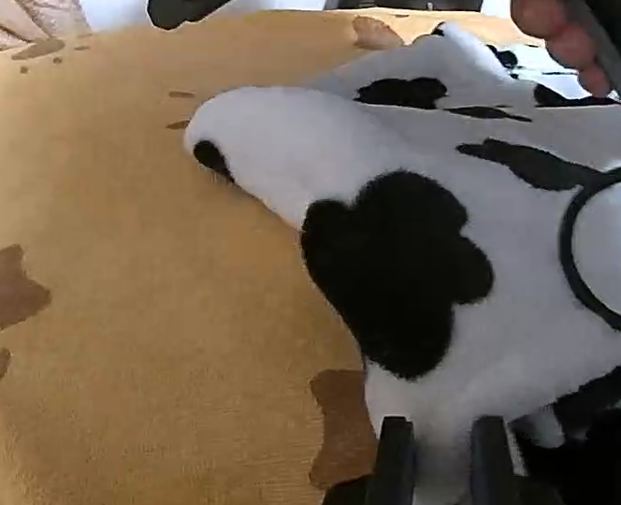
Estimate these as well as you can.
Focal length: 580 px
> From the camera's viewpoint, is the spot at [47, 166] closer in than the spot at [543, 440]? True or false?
false
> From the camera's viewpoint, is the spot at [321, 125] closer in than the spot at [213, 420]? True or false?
false
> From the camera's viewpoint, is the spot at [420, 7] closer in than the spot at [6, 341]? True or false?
false
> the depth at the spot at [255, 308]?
roughly 0.193m
